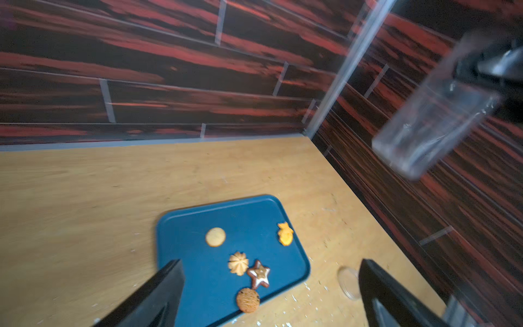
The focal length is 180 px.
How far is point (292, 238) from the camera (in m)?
0.477
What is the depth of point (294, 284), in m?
0.400
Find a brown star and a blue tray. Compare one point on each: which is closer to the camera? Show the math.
Brown star: pixel (258, 273), depth ≈ 37.9 cm
Blue tray: pixel (248, 218), depth ≈ 46.6 cm
Comparison: 37.9 < 46.6
Closer: brown star
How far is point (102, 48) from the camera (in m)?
0.336
